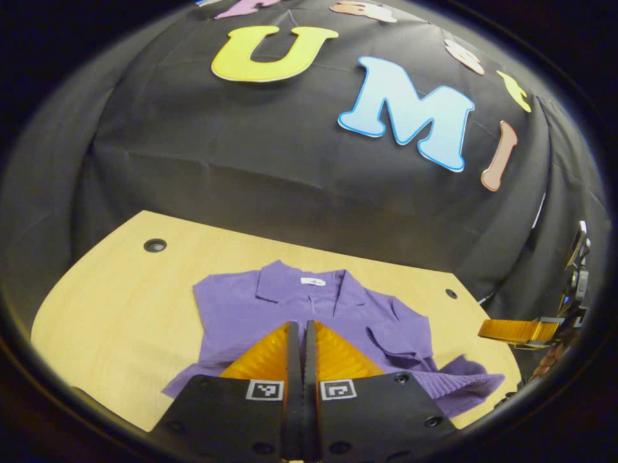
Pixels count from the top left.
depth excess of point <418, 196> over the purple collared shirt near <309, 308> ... 0.170 meters.
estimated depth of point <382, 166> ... 0.494 meters.
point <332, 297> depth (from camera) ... 0.410 meters.
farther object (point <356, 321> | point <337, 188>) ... Point <337, 188>.
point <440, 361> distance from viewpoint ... 0.280 meters.
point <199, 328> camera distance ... 0.260 meters.
